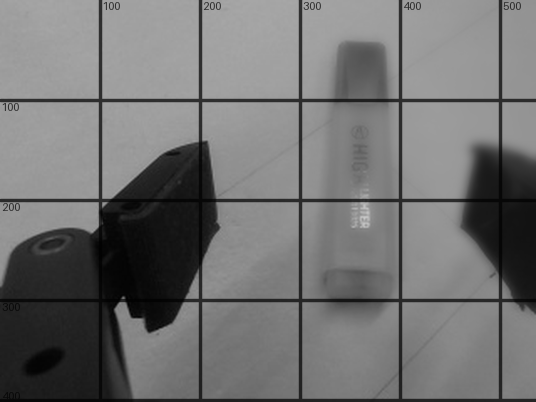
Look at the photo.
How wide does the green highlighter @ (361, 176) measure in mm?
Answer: Approx. 24 millimetres.
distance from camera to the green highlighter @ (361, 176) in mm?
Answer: Approx. 139 millimetres.
